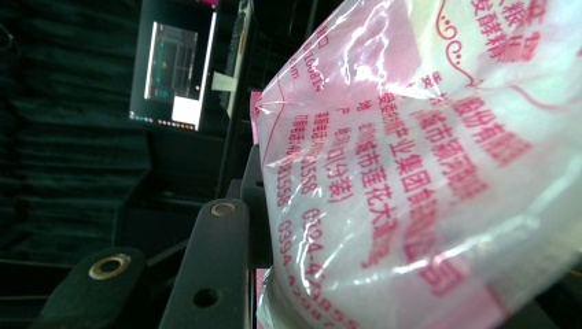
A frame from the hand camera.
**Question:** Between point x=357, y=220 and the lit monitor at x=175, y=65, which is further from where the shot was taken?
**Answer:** It's the lit monitor at x=175, y=65.

